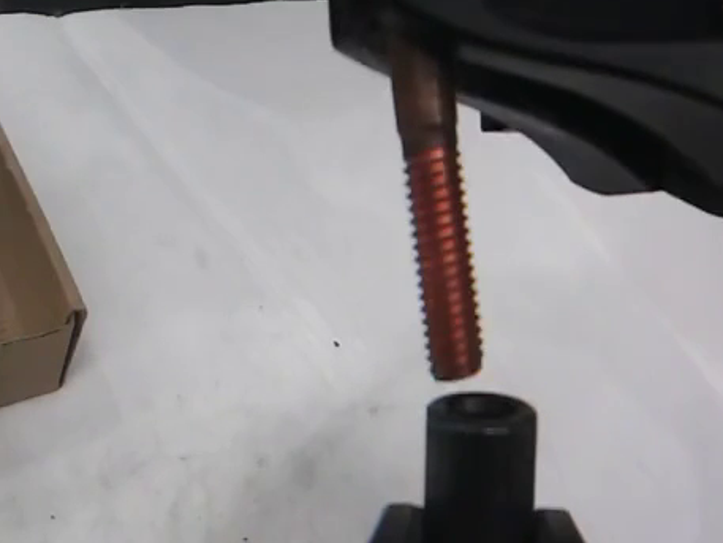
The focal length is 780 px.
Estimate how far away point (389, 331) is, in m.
0.417
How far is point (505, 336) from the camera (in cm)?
46.9
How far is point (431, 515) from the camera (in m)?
0.101
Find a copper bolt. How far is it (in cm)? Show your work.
Position in the image: (424, 92)
Edge pixels: (418, 48), (459, 378)
Size in the image = sqrt((459 - 418)^2 + (378 - 48)^2) = 333 px
Real size: about 4.1 cm
Distance = focal length * real size / size in the image = 780 * 4.1 / 333 = 9.6 cm
